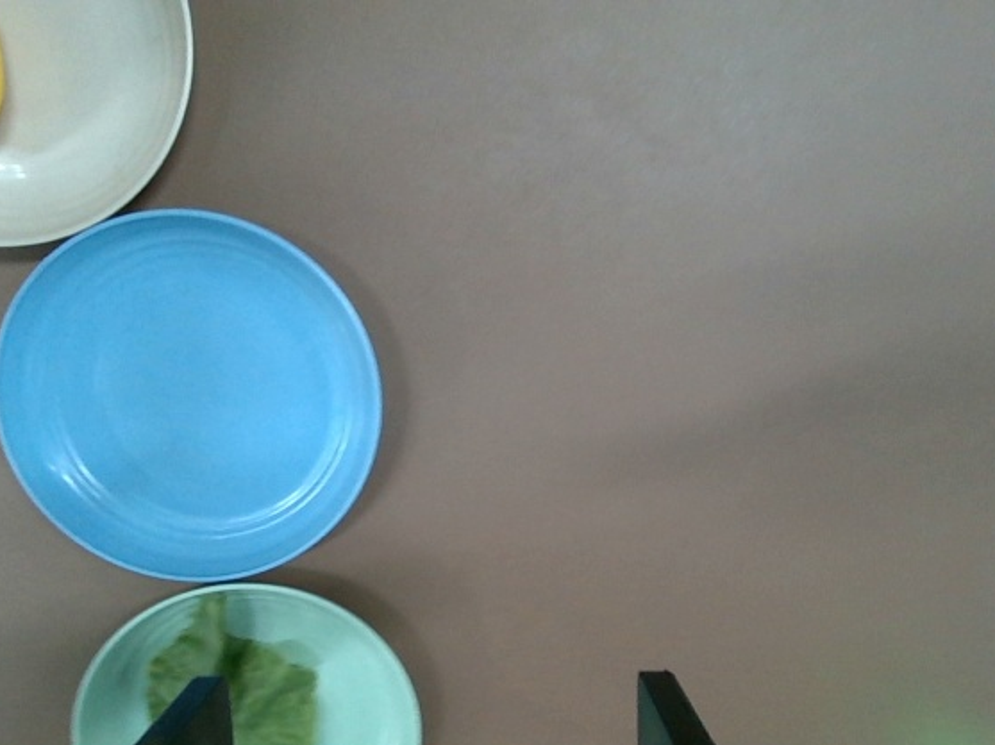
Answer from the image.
Q: Is the tool center point of the end effector to the right of the crinkled green lettuce near (272,688)? Reply YES or NO.
A: YES.
Q: can you tell me if the blue plate near (188,388) is down or up from the crinkled green lettuce near (272,688) in the picture?
A: up
Q: Does the blue plate near (188,388) lie to the left of the gripper? Reply YES or NO.
A: YES.
